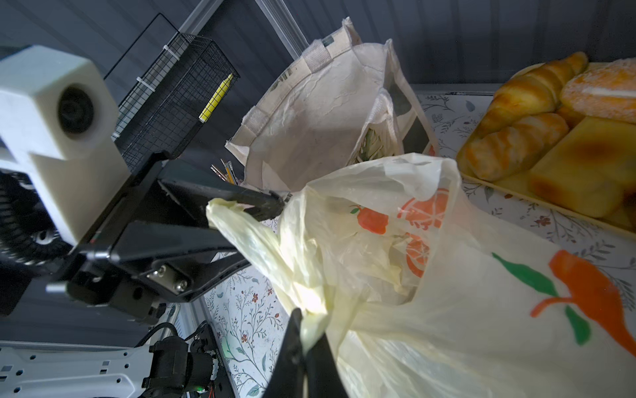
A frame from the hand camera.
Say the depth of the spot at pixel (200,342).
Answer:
About 54.2 cm.
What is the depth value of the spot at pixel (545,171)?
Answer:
About 27.1 cm.
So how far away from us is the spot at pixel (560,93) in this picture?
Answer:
About 29.6 cm.
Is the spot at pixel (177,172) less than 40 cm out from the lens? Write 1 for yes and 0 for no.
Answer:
1
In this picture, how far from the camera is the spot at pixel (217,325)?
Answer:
About 55.4 cm.
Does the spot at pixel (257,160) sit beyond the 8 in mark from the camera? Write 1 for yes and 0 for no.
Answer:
1
